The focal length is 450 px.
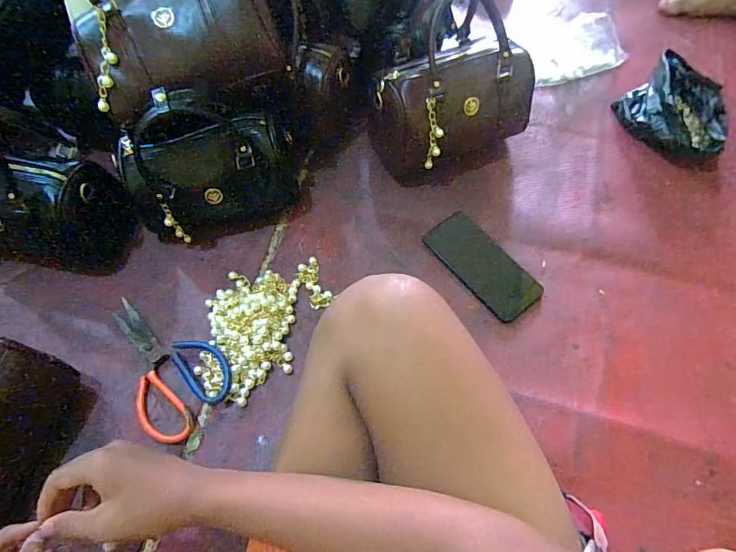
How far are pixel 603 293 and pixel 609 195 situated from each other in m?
0.178

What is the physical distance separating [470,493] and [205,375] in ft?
1.147

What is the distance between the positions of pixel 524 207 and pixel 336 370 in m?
0.446

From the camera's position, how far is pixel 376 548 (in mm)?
324

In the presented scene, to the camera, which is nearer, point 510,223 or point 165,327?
point 165,327

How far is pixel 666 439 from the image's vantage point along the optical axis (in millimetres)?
567

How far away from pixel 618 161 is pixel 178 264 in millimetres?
708

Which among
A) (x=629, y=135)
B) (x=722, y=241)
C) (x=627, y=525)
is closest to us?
(x=627, y=525)

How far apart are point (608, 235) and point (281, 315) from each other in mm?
486

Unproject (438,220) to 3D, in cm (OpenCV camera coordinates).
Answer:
(10.4, -8.4, 69.5)

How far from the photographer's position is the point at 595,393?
1.933 ft

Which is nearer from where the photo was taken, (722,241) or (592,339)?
(592,339)

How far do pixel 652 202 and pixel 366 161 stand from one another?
44.0 cm

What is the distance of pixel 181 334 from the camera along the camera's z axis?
60.0 centimetres

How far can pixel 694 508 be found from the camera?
1.752 feet

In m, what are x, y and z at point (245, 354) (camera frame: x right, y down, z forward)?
(-0.157, 0.100, 0.565)

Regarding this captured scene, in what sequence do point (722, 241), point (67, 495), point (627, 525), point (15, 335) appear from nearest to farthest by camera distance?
1. point (67, 495)
2. point (627, 525)
3. point (15, 335)
4. point (722, 241)

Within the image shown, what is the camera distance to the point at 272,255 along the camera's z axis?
658 mm

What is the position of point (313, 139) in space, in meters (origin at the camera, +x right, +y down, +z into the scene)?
(-0.086, -0.211, 0.691)

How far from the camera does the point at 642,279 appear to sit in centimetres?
66.3

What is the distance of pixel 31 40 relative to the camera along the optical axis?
0.588 m

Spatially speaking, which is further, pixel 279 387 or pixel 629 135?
pixel 629 135

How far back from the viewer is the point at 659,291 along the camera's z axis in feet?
2.162
